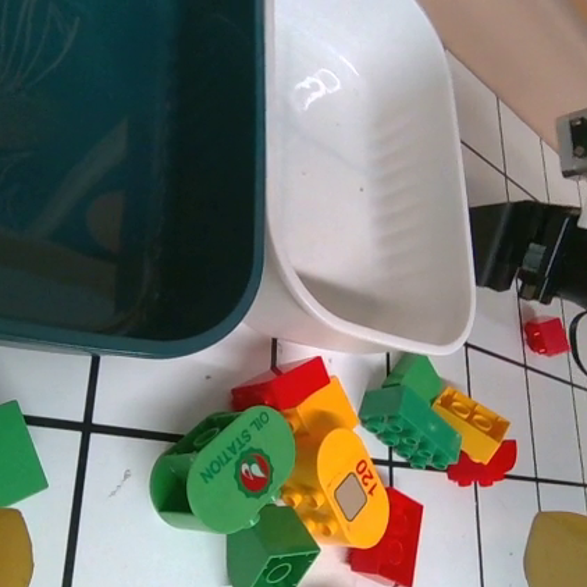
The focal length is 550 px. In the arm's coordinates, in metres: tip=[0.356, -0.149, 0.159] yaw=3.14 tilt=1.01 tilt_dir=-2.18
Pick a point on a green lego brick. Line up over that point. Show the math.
Green lego brick: pixel (270, 555)
Spot straight below the gripper: (6, 522)
Gap right in the image ≈ 0.100 m
Gap up in the image ≈ -0.014 m
Image right, in the arm's axes = (cos(yaw), sin(yaw)) = (cos(3.14), sin(3.14)) = (-1.000, 0.002)
Image up, in the arm's axes = (-sin(yaw), cos(yaw)) = (-0.002, -1.000)
Move = gap right × image right + gap up × image up = 0.100 × (-1.000, 0.002) + (-0.014) × (-0.002, -1.000) = (-0.100, 0.014) m
Goal = tip + move = (0.356, -0.149) + (-0.100, 0.014) = (0.256, -0.135) m
Distance to move = √((-0.100)² + 0.014²) = 0.101 m
Lined up already (within 0.02 m)? 0.101 ≥ 0.02, so no
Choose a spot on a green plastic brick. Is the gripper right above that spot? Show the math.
Green plastic brick: pixel (406, 424)
Spot straight below the gripper: (6, 522)
Gap right in the image ≈ 0.207 m
Gap up in the image ≈ 0.052 m
Image right, in the arm's axes = (cos(yaw), sin(yaw)) = (cos(3.14), sin(3.14)) = (-1.000, 0.002)
Image up, in the arm's axes = (-sin(yaw), cos(yaw)) = (-0.002, -1.000)
Move = gap right × image right + gap up × image up = 0.207 × (-1.000, 0.002) + 0.052 × (-0.002, -1.000) = (-0.207, -0.052) m
Goal = tip + move = (0.356, -0.149) + (-0.207, -0.052) = (0.149, -0.201) m
Distance to move = √((-0.207)² + (-0.052)²) = 0.213 m
Lined up (within 0.02 m)? 0.213 ≥ 0.02, so no
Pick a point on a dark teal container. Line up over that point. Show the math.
Dark teal container: pixel (45, 163)
Spot straight below the gripper: (6, 522)
Gap right in the image ≈ -0.006 m (measured in the arm's xy plane; from this camera angle, the point appears right of the landing spot)
Gap up in the image ≈ 0.147 m
Image right, in the arm's axes = (cos(yaw), sin(yaw)) = (cos(3.14), sin(3.14)) = (-1.000, 0.002)
Image up, in the arm's axes = (-sin(yaw), cos(yaw)) = (-0.002, -1.000)
Move = gap right × image right + gap up × image up = -0.006 × (-1.000, 0.002) + 0.147 × (-0.002, -1.000) = (0.006, -0.147) m
Goal = tip + move = (0.356, -0.149) + (0.006, -0.147) = (0.362, -0.296) m
Distance to move = √(0.006² + (-0.147)²) = 0.147 m
Lined up already (within 0.02 m)? 0.147 ≥ 0.02, so no
